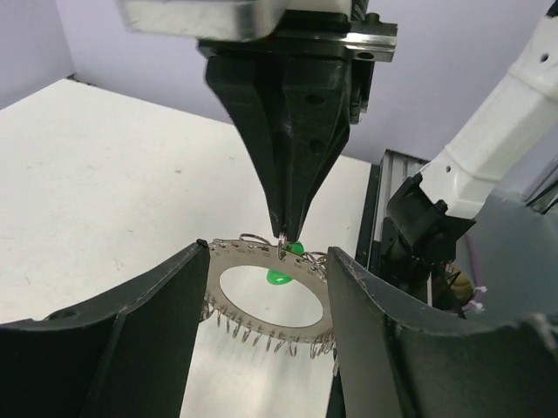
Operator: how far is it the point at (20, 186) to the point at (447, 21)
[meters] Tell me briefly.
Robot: The estimated distance from the point at (447, 21) to the point at (20, 186) is 0.71m.
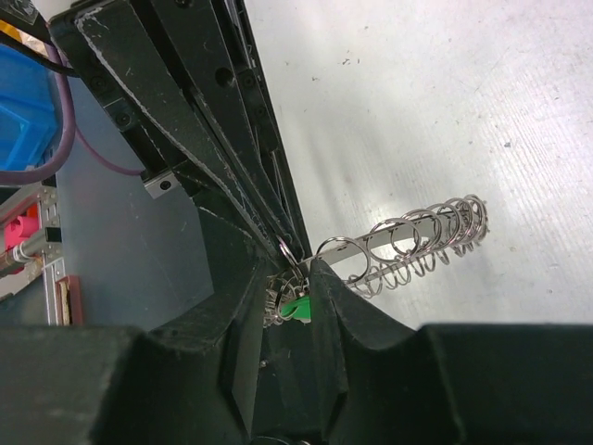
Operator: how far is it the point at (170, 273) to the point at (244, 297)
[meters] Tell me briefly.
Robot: The estimated distance from the point at (244, 297) to the point at (170, 273) is 0.48m.
